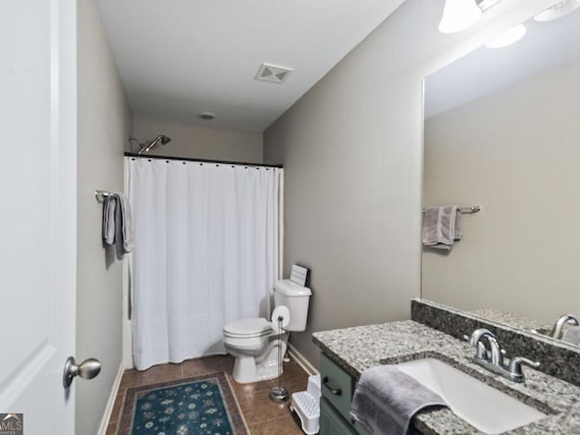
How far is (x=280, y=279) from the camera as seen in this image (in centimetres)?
307

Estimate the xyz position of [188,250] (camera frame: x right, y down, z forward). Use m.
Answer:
(-0.98, 0.31, 2.81)

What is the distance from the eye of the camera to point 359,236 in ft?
6.28

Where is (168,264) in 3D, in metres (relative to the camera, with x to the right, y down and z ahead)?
(-1.13, 0.44, 2.73)

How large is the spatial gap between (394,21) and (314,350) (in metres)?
2.34

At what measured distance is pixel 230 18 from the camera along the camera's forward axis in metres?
1.70

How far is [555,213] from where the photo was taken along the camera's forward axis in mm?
983

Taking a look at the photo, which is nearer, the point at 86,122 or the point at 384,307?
the point at 86,122

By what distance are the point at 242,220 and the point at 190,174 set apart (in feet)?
2.21

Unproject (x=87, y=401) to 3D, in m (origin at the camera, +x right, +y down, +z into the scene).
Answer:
(-0.99, 0.90, 1.42)

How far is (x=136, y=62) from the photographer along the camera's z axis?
2140 millimetres

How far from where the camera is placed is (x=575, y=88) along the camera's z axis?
36.8 inches

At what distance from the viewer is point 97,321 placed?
161 centimetres

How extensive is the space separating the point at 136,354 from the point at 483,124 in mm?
2976

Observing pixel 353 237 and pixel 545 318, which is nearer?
pixel 545 318

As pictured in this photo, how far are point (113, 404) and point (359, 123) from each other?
2.53 m

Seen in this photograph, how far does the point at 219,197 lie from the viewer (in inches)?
116

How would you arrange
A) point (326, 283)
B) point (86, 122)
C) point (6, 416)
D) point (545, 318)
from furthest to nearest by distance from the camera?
point (326, 283) > point (86, 122) > point (545, 318) > point (6, 416)

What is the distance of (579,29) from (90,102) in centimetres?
194

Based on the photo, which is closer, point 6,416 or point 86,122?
point 6,416

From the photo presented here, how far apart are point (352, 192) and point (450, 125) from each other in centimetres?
75

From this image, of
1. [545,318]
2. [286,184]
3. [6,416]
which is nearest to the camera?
[6,416]

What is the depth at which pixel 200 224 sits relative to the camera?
2.87 m
